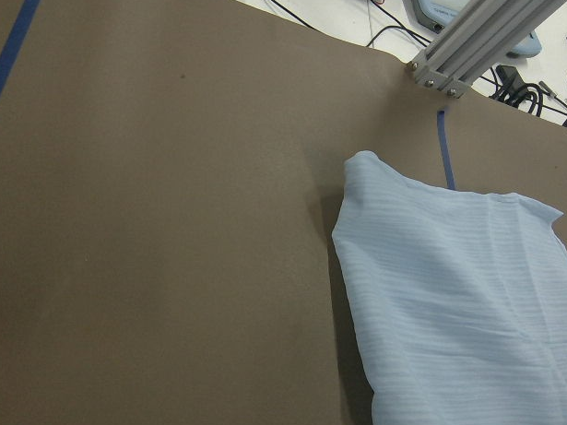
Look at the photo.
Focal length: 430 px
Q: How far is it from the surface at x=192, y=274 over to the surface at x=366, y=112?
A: approx. 24.7 centimeters
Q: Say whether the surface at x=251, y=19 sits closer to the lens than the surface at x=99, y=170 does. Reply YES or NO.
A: NO
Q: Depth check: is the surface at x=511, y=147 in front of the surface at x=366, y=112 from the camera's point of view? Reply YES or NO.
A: NO
